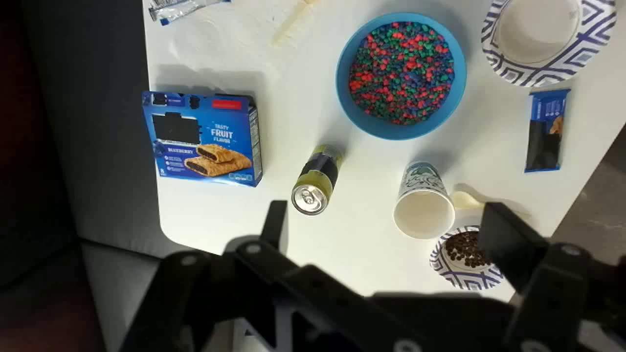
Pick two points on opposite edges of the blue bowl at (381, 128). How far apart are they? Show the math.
Physical size ≈ 17.5 cm
Opposite edges: (336, 76), (466, 76)
Apparent size = 466 - 336 = 130 px
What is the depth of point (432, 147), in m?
0.596
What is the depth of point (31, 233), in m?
1.266
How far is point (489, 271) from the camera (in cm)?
68.3
